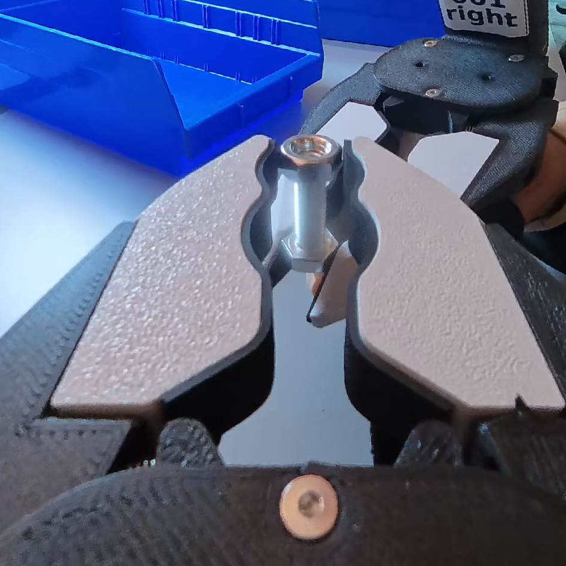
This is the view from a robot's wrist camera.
Question: Work out how far the point at (548,173) is from the camera's viewpoint. Round it. Use a full sentence.
Answer: In camera coordinates, the point at (548,173) has a depth of 24 centimeters.

Question: Camera-to-point at (73,287) range? Round it. Use a full sentence.
Answer: The camera sees the point at (73,287) at a depth of 8 centimeters.

Question: What's the depth of the point at (131,412) in this frame? Round it. Use a full sentence.
Answer: Measured from the camera, the point at (131,412) is 7 centimeters away.

Question: Report the depth difference of the point at (111,97) with respect to the point at (473,398). Round it. Use a full sentence.
Answer: Behind the point at (473,398), at a greater camera distance, sits the point at (111,97), by 29 centimeters.

Question: For this image, determine the depth of the point at (2,389). Round it. Use a full sentence.
Answer: The distance between the lens and the point at (2,389) is 7 centimeters.

Question: Depth of the point at (436,30) from the viewer? Round it. Use a full sentence.
Answer: In camera coordinates, the point at (436,30) has a depth of 66 centimeters.

Question: What's the straight distance from the point at (73,287) over to the point at (473,398)? Round it. Use a full sentence.
Answer: The point at (73,287) and the point at (473,398) sit about 6 centimeters from each other.

